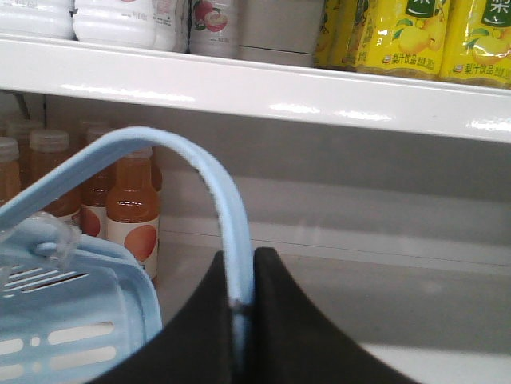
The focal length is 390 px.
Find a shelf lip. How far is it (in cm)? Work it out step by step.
Location: (37, 66)
Endpoints: (252, 116), (258, 62)
Size in pixels = sqrt((258 - 252)^2 + (116 - 62)^2) = 54 px
Real size: about 3.1 cm
Distance from the camera = focal length * real size / size in pixels = 390 * 3.1 / 54 = 22.4 cm
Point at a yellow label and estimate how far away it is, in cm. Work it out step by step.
Location: (403, 36)
Endpoints: (364, 29), (444, 38)
Size in pixels = sqrt((444 - 364)^2 + (38 - 29)^2) = 81 px
Real size: about 6.7 cm
Distance from the camera = focal length * real size / size in pixels = 390 * 6.7 / 81 = 32.3 cm
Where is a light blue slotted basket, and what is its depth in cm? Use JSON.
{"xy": [73, 319], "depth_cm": 25.2}
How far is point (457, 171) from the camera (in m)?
0.62
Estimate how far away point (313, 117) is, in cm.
24.1
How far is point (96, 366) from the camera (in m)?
0.28
